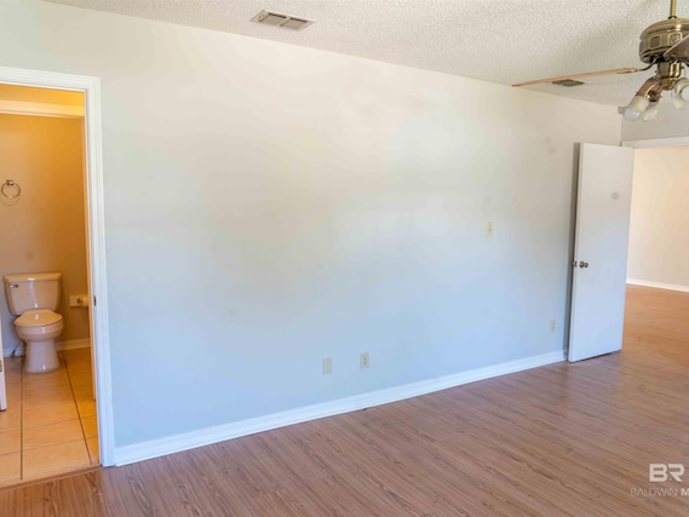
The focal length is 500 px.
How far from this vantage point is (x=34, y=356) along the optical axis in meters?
4.35

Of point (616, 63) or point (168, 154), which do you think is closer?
point (168, 154)

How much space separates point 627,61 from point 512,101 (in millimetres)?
976

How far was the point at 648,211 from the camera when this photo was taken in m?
8.80

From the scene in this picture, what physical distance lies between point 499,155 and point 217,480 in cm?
320

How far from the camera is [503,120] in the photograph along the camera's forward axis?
414cm

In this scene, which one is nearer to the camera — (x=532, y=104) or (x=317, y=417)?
(x=317, y=417)

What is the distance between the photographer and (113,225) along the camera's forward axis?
2.69 metres

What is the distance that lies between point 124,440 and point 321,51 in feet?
8.64

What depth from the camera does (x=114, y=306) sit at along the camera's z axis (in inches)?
108

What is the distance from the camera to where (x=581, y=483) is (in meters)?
2.70

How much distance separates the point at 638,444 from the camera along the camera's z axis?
3.14 meters

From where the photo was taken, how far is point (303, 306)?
131 inches

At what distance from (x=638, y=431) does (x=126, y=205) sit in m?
3.50

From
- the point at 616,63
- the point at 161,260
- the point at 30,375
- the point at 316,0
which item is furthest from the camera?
the point at 30,375

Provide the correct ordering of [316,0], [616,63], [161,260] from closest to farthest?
[316,0] < [161,260] < [616,63]

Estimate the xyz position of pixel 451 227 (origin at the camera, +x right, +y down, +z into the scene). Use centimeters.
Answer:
(84, -25, 396)

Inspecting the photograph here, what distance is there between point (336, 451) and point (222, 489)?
722mm

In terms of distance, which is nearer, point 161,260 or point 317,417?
point 161,260

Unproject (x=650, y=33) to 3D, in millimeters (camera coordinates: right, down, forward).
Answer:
(1242, -913, 2028)

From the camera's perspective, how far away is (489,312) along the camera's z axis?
4.27 m

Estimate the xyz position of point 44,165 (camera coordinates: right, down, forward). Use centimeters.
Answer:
(-289, -90, 479)

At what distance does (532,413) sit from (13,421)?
3.59m
